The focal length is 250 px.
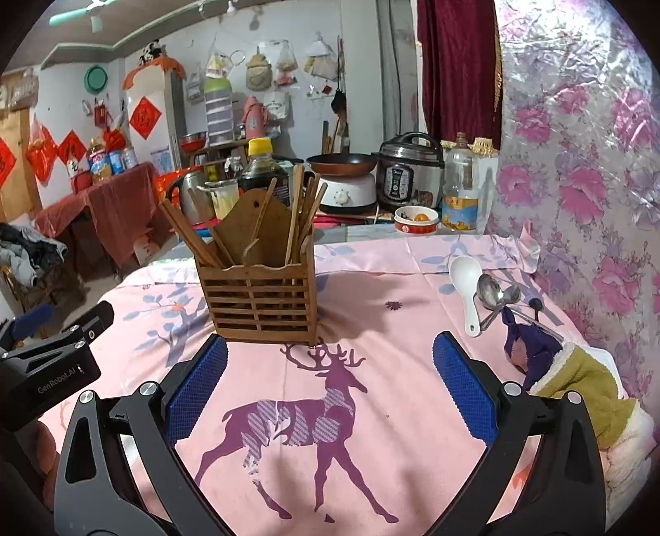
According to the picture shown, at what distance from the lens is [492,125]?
1.512ft

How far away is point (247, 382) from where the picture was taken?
0.27 metres

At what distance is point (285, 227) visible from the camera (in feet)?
1.06

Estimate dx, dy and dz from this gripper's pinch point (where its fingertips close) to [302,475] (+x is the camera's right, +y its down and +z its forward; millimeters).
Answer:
(-24, 147, 33)

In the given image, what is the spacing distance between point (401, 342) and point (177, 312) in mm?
373

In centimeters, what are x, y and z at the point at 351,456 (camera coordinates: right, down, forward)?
(1.9, 17.1, 17.8)

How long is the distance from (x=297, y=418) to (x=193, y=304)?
0.30 meters

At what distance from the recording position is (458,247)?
1.748 feet

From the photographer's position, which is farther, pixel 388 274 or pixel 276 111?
pixel 276 111

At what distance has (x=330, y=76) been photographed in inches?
71.58

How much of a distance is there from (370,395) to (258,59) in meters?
2.58

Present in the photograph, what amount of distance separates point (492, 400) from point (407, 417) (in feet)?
0.62

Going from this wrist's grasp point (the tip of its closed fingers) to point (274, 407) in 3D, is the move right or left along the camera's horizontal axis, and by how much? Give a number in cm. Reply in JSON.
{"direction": "left", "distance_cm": 6.0}

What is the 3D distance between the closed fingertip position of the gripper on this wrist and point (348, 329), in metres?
0.22

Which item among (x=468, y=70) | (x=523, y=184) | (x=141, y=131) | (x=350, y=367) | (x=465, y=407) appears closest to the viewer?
(x=465, y=407)

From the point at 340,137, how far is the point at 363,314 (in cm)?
208.9

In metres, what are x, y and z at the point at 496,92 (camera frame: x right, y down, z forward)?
(0.405, -0.418, 0.410)

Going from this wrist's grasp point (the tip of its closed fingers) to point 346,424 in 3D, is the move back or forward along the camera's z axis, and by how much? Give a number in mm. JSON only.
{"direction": "forward", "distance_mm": 81}

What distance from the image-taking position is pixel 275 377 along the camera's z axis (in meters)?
0.27

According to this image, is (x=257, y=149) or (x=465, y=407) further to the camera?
(x=257, y=149)

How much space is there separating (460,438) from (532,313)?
26.3cm

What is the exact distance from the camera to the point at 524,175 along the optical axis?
0.43 metres

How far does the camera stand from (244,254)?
28.5 centimetres

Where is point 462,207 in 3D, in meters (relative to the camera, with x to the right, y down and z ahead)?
(0.351, -0.150, 0.597)

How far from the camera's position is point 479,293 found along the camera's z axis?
359 millimetres

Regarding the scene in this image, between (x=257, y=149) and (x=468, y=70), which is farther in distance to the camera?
(x=468, y=70)

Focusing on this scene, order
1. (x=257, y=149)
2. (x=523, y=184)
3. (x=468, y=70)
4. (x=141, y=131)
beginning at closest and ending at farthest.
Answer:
(x=257, y=149)
(x=523, y=184)
(x=468, y=70)
(x=141, y=131)
